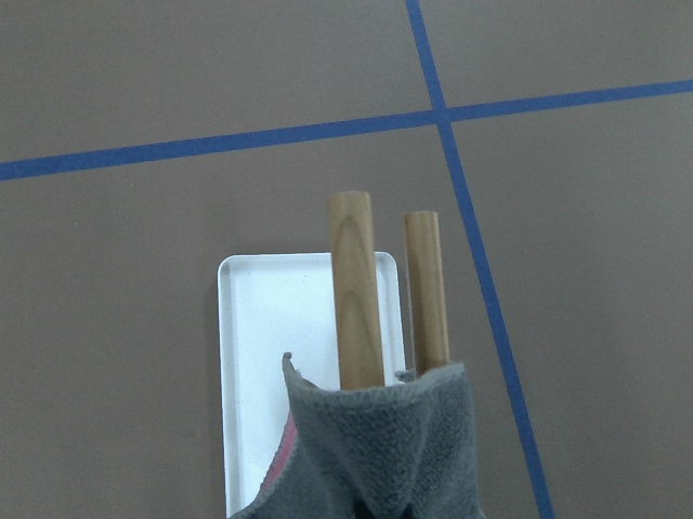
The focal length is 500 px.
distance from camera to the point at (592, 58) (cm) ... 38.3
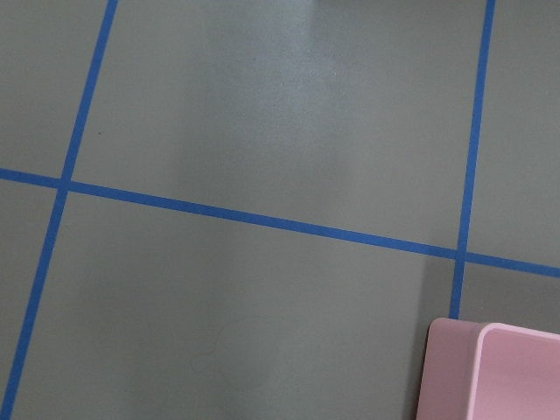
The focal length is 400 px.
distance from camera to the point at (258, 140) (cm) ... 41.1
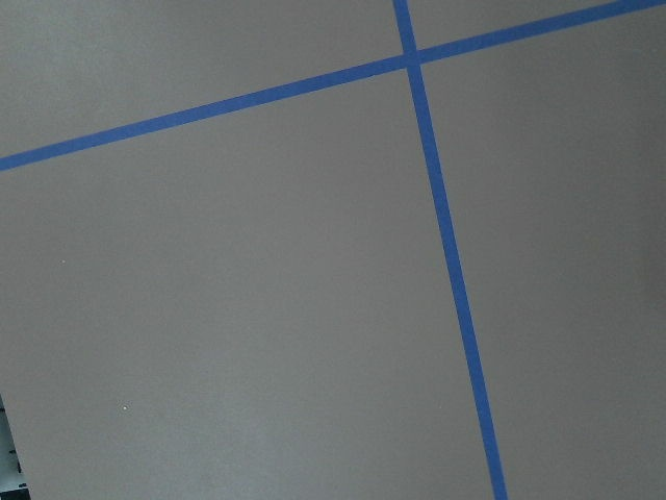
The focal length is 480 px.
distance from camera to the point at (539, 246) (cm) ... 36.0
